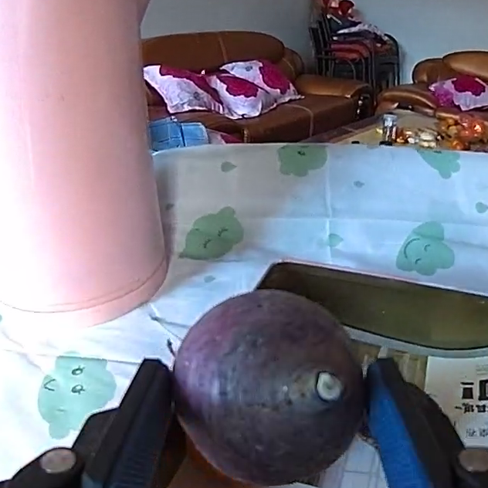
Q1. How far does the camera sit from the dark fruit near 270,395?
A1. 3.9 in

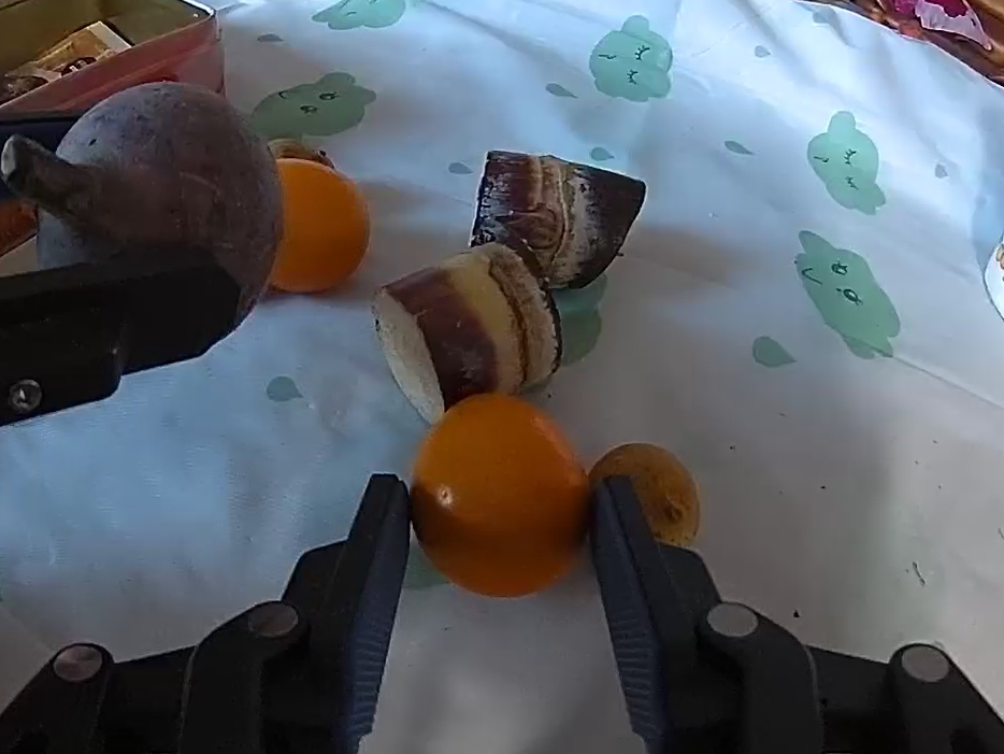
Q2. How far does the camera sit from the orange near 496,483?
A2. 4.5 in

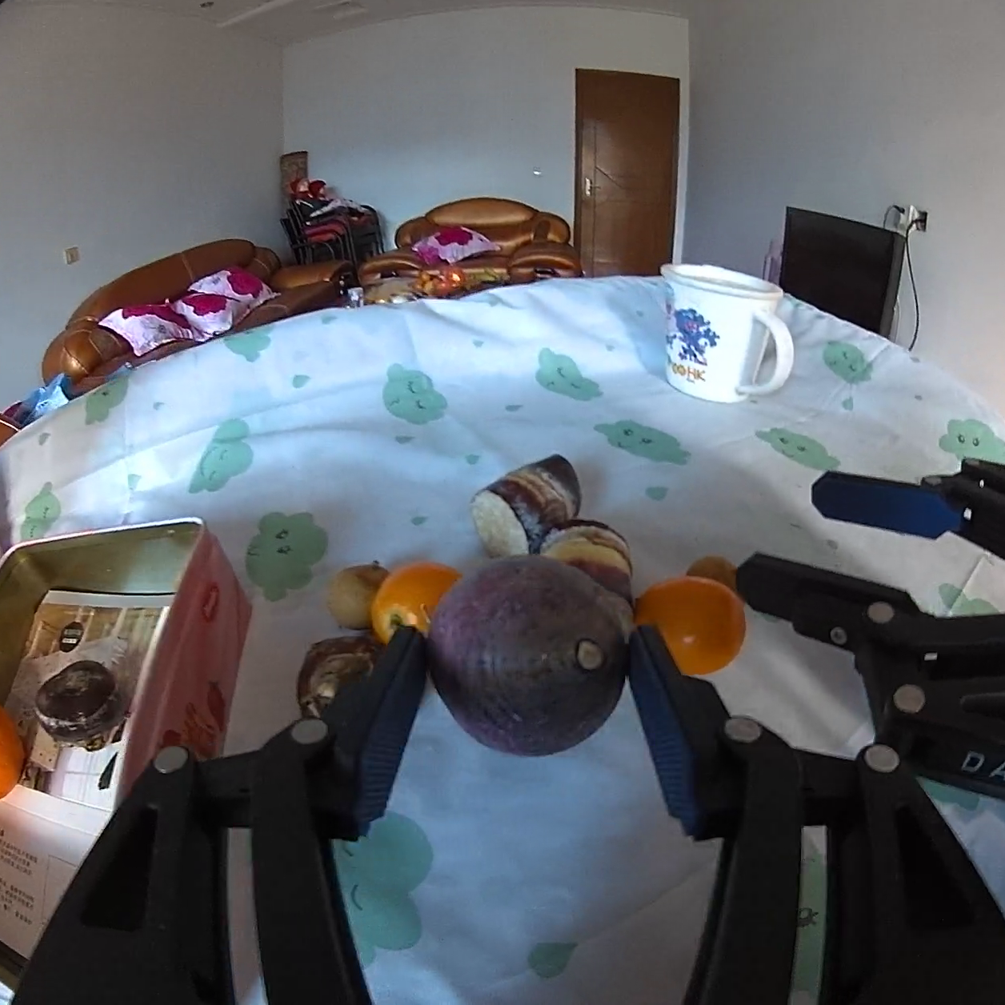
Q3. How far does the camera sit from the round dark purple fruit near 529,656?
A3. 3.9 in

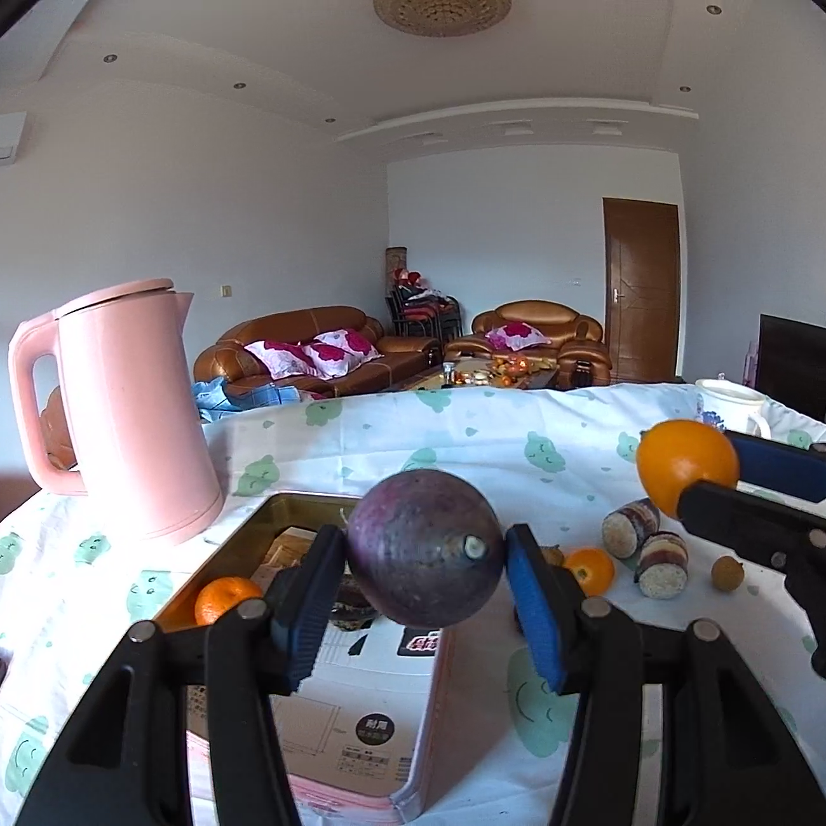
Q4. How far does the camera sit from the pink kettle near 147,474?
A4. 10.5 in

